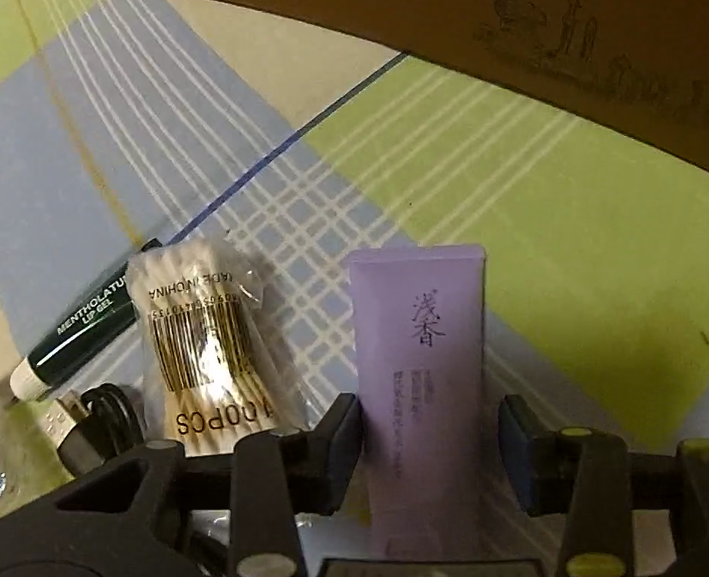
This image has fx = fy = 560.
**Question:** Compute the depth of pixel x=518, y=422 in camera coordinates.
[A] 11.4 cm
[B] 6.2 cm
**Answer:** [A] 11.4 cm

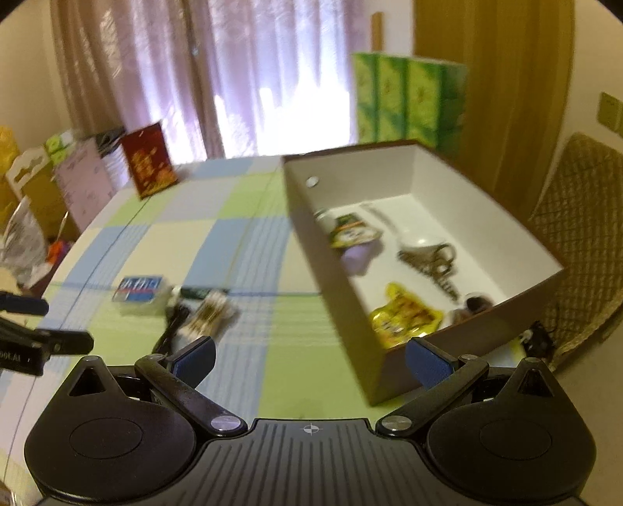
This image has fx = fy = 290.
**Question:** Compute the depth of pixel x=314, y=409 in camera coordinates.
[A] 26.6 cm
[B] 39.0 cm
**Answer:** [A] 26.6 cm

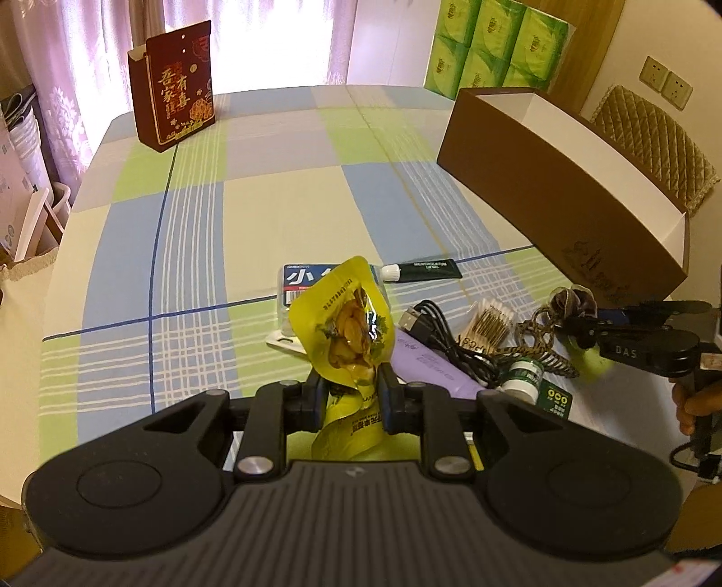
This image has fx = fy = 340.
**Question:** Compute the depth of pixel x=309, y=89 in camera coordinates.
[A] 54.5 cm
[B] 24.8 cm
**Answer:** [A] 54.5 cm

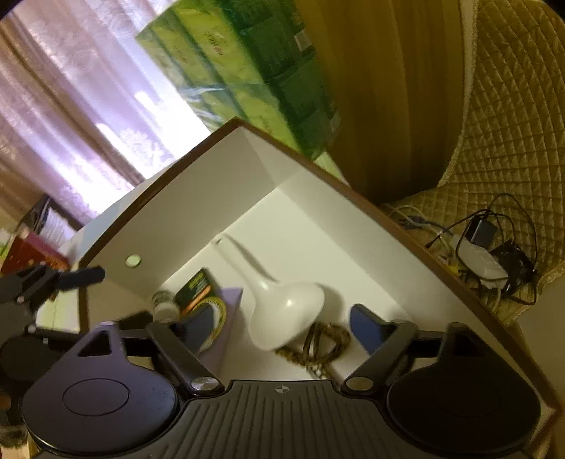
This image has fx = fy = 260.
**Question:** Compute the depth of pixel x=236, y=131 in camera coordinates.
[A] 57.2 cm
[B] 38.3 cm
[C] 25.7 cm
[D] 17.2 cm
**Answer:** [C] 25.7 cm

